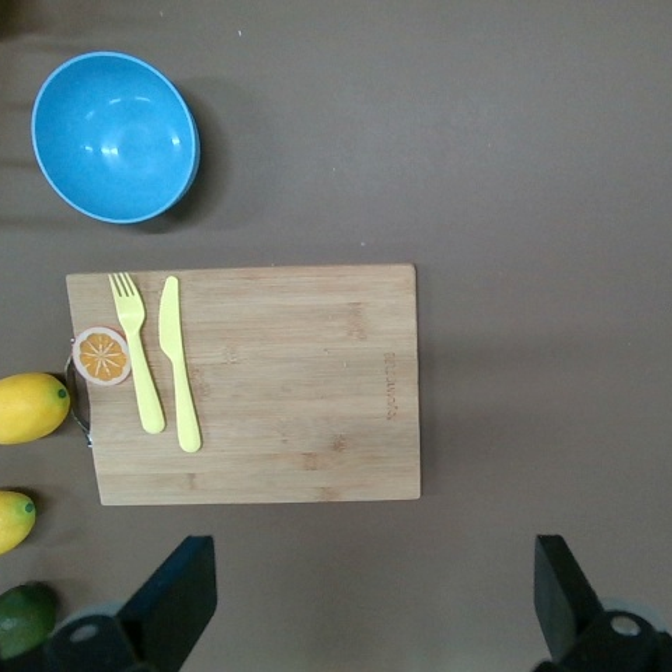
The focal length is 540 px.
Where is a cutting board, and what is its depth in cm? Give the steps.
Location: (301, 353)
Endpoints: (87, 389), (417, 381)
Span in the image = √((417 - 87)² + (389 - 381)²) = 330 px
Actual span ≈ 32.7 cm
Depth = focal length × actual span / span in the image = 540 × 32.7 / 330 = 53.5 cm
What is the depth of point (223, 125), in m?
0.498
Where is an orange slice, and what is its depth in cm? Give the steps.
Location: (102, 363)
Endpoints: (101, 326), (101, 384)
Span in the image = 384 - 326 = 58 px
Actual span ≈ 5.7 cm
Depth = focal length × actual span / span in the image = 540 × 5.7 / 58 = 53.1 cm
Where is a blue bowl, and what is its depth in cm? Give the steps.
Location: (115, 132)
Endpoints: (48, 178), (180, 96)
Span in the image = √((180 - 48)² + (178 - 96)²) = 155 px
Actual span ≈ 13.2 cm
Depth = focal length × actual span / span in the image = 540 × 13.2 / 155 = 46.0 cm
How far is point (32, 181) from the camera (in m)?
0.507
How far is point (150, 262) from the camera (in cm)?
52.2
